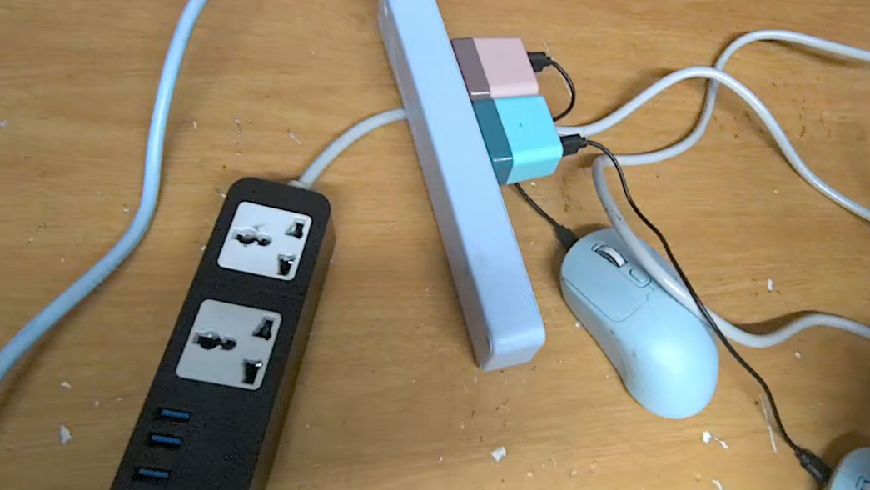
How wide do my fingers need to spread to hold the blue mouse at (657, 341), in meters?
0.043 m

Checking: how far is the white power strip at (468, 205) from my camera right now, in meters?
0.276 m

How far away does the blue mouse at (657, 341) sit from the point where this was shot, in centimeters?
28.4 cm

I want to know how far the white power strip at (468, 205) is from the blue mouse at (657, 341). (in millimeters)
114 mm

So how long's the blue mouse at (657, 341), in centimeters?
10.4 cm

